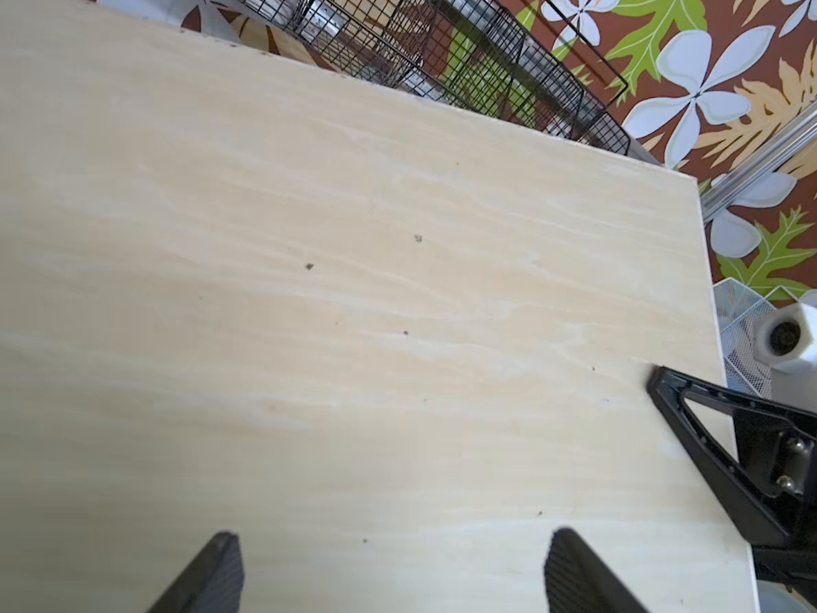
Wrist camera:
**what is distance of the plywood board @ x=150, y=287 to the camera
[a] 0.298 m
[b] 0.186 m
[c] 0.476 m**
[b]

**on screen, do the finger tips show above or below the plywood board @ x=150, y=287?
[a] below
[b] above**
[a]

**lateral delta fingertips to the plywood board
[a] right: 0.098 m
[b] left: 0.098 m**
[b]

